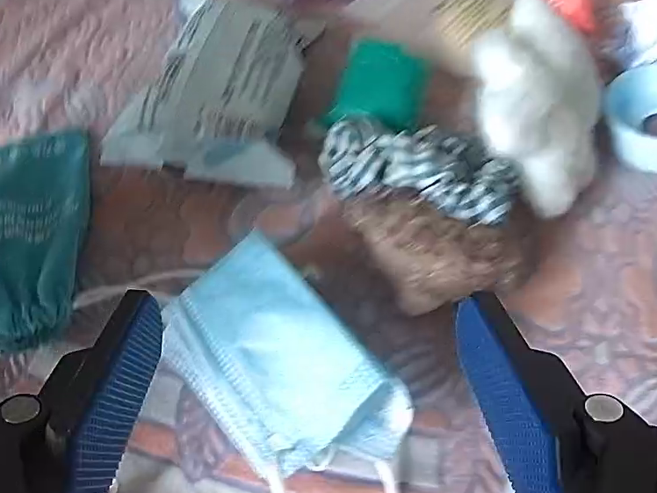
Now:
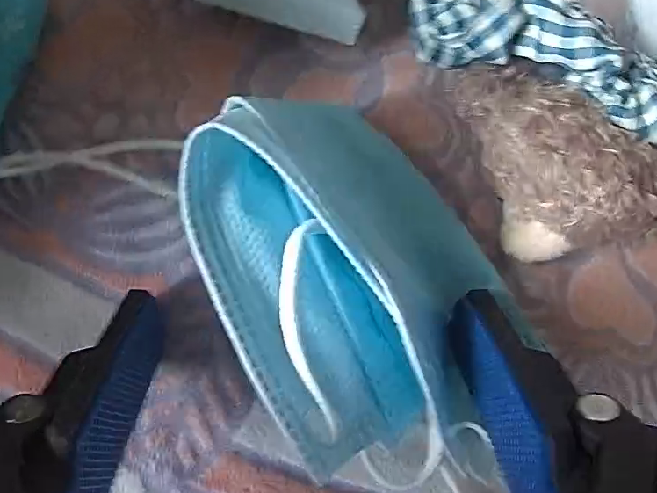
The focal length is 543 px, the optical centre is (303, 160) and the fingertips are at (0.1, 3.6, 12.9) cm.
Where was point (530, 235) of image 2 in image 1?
[409, 298]
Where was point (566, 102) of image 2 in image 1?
[412, 212]
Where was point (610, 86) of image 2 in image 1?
[449, 192]
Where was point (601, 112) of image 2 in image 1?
[439, 212]
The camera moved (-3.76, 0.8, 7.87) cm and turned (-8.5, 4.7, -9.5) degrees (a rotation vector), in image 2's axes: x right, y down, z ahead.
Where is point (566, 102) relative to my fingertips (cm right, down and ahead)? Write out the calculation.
Match in image 1: (412, 212)
Lens distortion: too large to triangulate
Estimated depth ≈ 11.3 cm
Right of the camera ≈ 6.0 cm
Down from the camera ≈ -1.3 cm
From the fingertips = (right, down, depth) - fingertips = (6.0, -1.3, 11.3) - (0.1, 3.6, 12.9) = (5.9, -4.9, -1.6) cm
Between the fingers? no
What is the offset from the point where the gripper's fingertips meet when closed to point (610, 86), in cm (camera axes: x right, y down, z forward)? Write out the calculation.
Match in image 1: (449, 192)
Lens distortion: too large to triangulate
Estimated depth ≈ 11.4 cm
Right of the camera ≈ 7.3 cm
Down from the camera ≈ -1.8 cm
From the fingertips = (right, down, depth) - fingertips = (7.3, -1.8, 11.4) - (0.1, 3.6, 12.9) = (7.2, -5.4, -1.5) cm
Between the fingers? no
